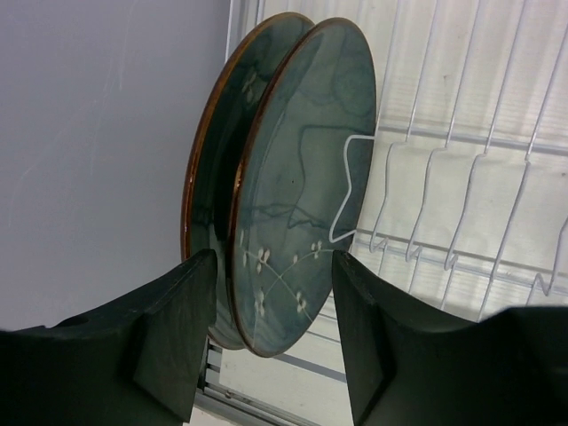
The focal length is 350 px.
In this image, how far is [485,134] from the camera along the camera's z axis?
11.37 inches

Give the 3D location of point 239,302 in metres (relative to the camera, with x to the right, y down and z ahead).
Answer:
(-0.021, 0.039, 0.158)

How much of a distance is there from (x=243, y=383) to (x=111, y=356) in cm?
41.1

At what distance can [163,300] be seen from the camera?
0.09 m

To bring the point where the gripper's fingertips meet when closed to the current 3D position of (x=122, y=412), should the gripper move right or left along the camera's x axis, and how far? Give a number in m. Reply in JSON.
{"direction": "left", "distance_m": 0.028}

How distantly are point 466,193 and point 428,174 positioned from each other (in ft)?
0.12

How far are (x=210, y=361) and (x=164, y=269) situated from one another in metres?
0.16

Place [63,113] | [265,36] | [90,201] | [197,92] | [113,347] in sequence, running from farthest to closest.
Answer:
[197,92] → [90,201] → [63,113] → [265,36] → [113,347]

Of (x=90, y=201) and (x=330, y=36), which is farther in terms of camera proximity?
(x=90, y=201)

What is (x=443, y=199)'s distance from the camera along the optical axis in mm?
309

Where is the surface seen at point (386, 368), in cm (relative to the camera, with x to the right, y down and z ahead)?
(1.9, 2.9, 6.6)

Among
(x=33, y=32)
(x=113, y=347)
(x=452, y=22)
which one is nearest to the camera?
(x=113, y=347)

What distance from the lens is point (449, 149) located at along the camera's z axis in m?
0.30

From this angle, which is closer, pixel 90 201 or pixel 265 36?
pixel 265 36

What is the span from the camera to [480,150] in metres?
0.29

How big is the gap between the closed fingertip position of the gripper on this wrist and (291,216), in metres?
0.05

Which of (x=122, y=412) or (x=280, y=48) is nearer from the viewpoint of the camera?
(x=122, y=412)

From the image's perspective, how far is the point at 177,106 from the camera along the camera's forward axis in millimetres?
320

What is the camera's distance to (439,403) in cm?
5.1

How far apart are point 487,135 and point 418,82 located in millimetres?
74

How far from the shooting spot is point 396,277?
0.34 meters

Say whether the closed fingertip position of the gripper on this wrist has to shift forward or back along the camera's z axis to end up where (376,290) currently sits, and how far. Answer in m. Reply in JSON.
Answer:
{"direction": "back", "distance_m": 0.054}

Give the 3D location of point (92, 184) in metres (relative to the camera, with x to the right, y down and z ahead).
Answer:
(-0.145, -0.025, 0.257)

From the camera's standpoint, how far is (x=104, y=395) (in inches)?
2.45

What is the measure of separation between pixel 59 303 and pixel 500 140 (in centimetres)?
37.2

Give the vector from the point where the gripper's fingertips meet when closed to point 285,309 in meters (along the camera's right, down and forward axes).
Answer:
(0.005, 0.040, 0.065)

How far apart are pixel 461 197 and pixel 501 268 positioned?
7.3cm
